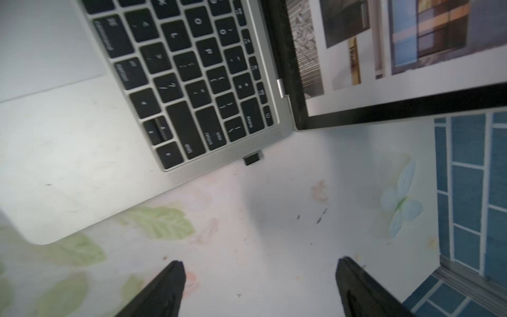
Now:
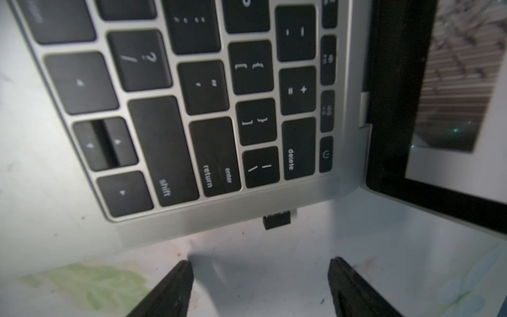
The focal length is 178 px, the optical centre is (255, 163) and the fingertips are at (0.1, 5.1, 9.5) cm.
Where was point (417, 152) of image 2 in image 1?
[308, 101]
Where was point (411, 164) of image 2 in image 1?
[308, 108]
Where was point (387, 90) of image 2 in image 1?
[287, 75]
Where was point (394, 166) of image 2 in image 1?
[303, 112]
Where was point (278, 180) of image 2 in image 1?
[245, 134]
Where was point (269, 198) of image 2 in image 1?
[243, 145]
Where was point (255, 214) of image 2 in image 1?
[238, 156]
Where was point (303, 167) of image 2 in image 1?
[257, 124]
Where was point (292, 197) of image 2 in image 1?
[256, 143]
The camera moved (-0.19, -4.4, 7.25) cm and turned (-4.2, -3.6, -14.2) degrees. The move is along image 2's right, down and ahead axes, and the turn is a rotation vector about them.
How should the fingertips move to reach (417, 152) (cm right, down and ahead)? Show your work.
In image 1: (308, 101)
Lens distortion: small
With the camera's turn undone = (308, 101) rotated by (4.2, 3.6, 14.2) degrees = (338, 102)
Disparity in x = 338 - 417 = -79 px
Pixels from centre = 338 - 255 = 83 px
Depth = (focal length * move right - pixels from centre * move ahead) / disparity = (178 * (-0.19) - 83 * 7.25) / (-79) = (-33.82 - 601.75) / (-79) = -635.57 / (-79) = 8.0 cm
Right of the camera = (x - centre x) * depth / focal length = (417 - 255) * 8.0 / 178 = 7.3 cm
Down from the camera = (y - centre y) * depth / focal length = (152 - 163) * 8.0 / 178 = -0.5 cm
Offset = (right, down, depth) - fingertips = (7.3, -0.5, 8.0) - (0.1, 5.1, 9.5) = (7.2, -5.6, -1.5) cm
If I closed now, would that point be between the fingertips? no
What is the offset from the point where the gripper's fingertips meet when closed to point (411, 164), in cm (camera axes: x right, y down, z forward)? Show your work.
In image 1: (308, 108)
Lens distortion: small
With the camera's turn undone = (308, 108) rotated by (4.2, 3.6, 14.2) degrees = (336, 109)
Disparity in x = 336 - 411 = -75 px
Pixels from centre = 336 - 255 = 81 px
Depth = (focal length * move right - pixels from centre * move ahead) / disparity = (178 * (-0.19) - 81 * 7.25) / (-75) = (-33.82 - 587.25) / (-75) = -621.07 / (-75) = 8.3 cm
Right of the camera = (x - centre x) * depth / focal length = (411 - 255) * 8.3 / 178 = 7.3 cm
Down from the camera = (y - centre y) * depth / focal length = (164 - 163) * 8.3 / 178 = 0.0 cm
Offset = (right, down, depth) - fingertips = (7.3, 0.0, 8.3) - (0.1, 5.1, 9.5) = (7.2, -5.1, -1.2) cm
If I closed now, would that point be between the fingertips? no
